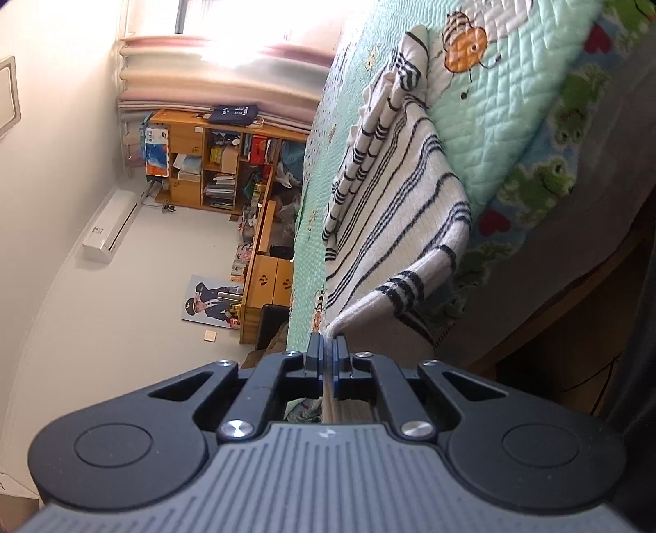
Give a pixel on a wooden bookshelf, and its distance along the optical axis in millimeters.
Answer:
(217,160), 2610 millimeters

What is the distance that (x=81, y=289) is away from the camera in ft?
6.487

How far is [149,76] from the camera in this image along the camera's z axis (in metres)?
2.068

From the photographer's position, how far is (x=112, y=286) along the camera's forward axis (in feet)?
6.910

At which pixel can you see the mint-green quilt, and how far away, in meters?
(504, 123), 0.180 meters

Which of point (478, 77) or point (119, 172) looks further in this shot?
point (119, 172)

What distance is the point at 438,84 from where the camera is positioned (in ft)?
0.904

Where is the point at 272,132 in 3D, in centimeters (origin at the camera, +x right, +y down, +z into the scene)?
(-48.7, -115.7, 242.3)

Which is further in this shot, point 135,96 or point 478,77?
point 135,96

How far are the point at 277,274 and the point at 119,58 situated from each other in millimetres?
2620

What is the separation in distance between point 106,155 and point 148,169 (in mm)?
587

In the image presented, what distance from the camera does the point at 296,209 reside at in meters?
2.711

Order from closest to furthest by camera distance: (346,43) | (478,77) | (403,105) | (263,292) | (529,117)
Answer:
(529,117) → (478,77) → (403,105) → (346,43) → (263,292)

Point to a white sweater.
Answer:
(393, 213)

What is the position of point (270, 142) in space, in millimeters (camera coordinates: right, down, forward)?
(-515, -1083, 2480)

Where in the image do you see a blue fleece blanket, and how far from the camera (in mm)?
(540, 172), 176 mm

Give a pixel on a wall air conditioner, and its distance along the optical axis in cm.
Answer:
[110, 227], 225.0 cm

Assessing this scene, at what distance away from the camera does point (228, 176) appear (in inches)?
105.66

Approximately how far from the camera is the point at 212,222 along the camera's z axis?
2.870 m

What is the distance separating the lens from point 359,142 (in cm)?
41.7

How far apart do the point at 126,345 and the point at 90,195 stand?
160.1 centimetres

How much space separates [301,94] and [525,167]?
2.568 meters

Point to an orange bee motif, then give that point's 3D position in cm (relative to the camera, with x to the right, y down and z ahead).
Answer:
(465, 41), at (13.8, -22.9, 22.6)
